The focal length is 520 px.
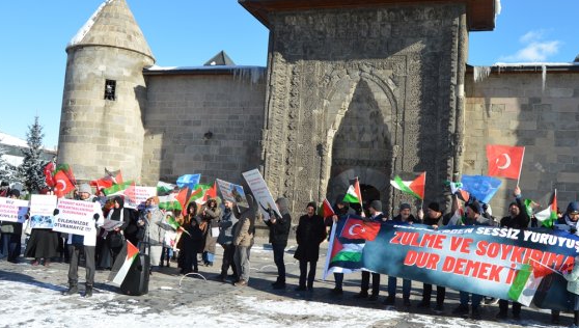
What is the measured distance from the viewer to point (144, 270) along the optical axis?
804cm

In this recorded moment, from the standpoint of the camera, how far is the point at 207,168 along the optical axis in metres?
20.6

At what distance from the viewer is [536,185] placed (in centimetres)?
1679

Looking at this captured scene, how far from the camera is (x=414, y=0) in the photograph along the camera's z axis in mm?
17855

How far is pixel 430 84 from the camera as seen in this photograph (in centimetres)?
1777

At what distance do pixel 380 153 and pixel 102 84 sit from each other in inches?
440

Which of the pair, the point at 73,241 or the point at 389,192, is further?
the point at 389,192

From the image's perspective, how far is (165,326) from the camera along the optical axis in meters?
6.25

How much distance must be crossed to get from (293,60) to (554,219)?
1236cm

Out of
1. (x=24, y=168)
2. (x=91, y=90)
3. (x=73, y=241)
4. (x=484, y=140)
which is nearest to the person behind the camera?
(x=73, y=241)

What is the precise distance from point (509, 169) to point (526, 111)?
927 centimetres

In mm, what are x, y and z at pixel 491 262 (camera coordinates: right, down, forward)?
(3015, 1464, 7695)

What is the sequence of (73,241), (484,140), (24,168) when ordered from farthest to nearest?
(24,168) → (484,140) → (73,241)

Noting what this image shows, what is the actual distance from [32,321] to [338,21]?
1519cm

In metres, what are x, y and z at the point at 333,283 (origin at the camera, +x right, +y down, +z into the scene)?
(0.88, 2.38, 10.32)

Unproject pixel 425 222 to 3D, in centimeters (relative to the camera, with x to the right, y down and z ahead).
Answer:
(226, 97, 857)

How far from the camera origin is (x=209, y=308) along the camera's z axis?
7.37 m

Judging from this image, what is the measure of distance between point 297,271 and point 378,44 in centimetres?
977

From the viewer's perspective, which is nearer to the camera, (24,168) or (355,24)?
(355,24)

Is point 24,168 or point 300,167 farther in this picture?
point 24,168

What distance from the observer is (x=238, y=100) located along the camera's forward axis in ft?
67.3

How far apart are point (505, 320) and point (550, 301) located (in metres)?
0.68

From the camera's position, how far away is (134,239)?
974 centimetres
